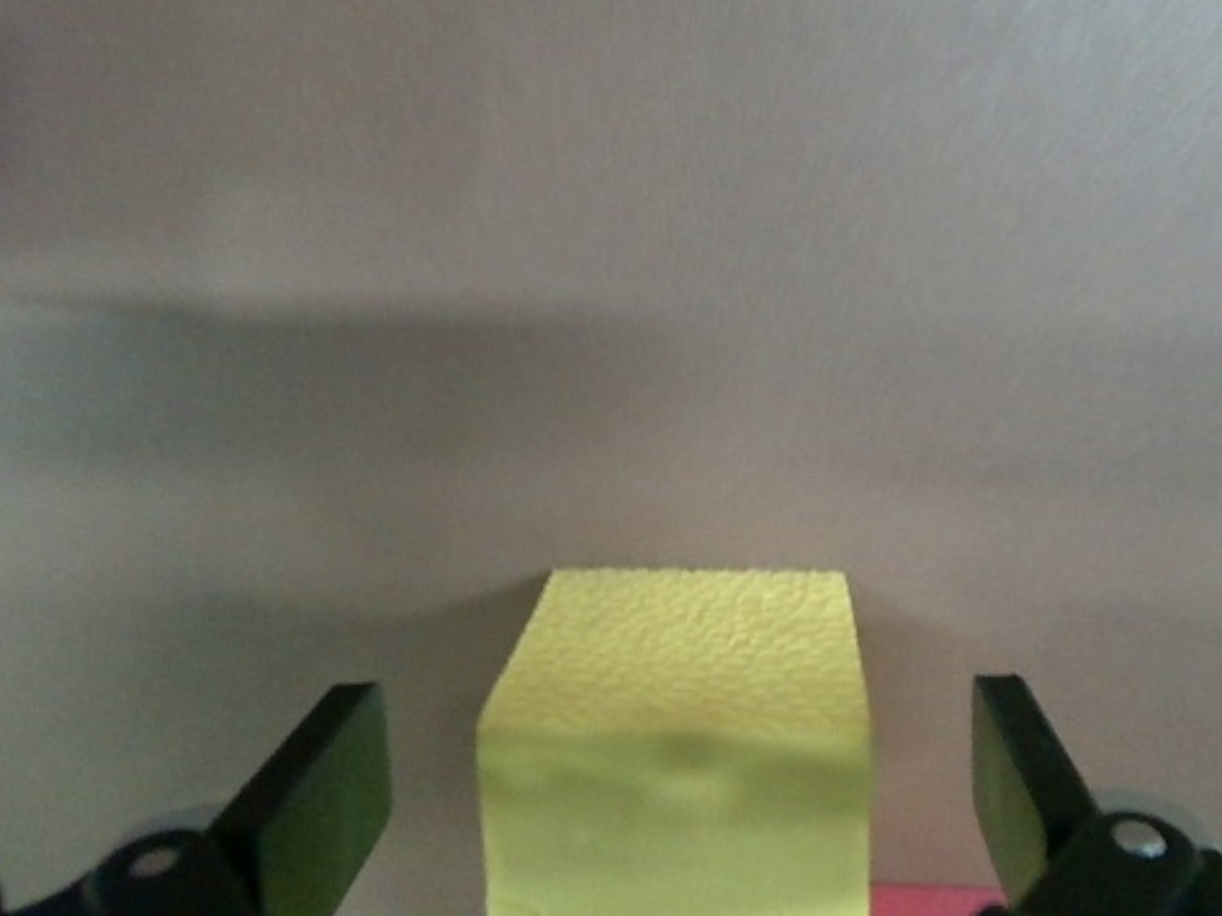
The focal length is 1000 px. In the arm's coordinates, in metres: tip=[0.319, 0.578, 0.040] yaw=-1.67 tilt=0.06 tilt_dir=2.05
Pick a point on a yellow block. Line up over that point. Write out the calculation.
Yellow block: pixel (672, 734)
Going straight down, the gripper lands at: (684, 690)
Gap right in the image ≈ 0.001 m
Gap up in the image ≈ 0.002 m
Image right, in the arm's axes = (cos(yaw), sin(yaw)) = (cos(-1.67), sin(-1.67)) = (-0.099, -0.995)
Image up, in the arm's axes = (-sin(yaw), cos(yaw)) = (0.995, -0.099)
Move = gap right * image right + gap up * image up = 0.001 * (-0.099, -0.995) + 0.002 * (0.995, -0.099) = (0.002, -0.001) m
Goal = tip + move = (0.319, 0.578) + (0.002, -0.001) = (0.321, 0.577) m
Length of the move = sqrt(0.002^2 + (-0.001)^2) = 0.002 m
Lined up before the move (within 0.02 m)? 0.002 < 0.02, so yes
